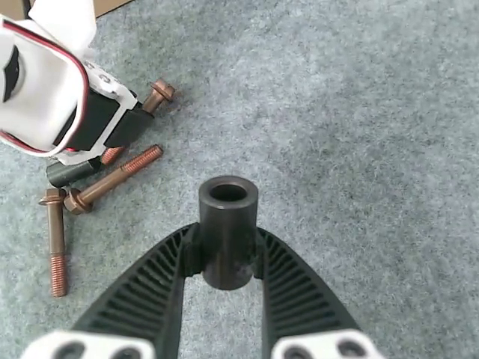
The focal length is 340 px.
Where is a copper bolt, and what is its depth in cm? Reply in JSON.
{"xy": [78, 202], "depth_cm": 23.2}
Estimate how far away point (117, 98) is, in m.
0.171
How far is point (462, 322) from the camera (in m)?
0.182
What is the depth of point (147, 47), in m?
0.271
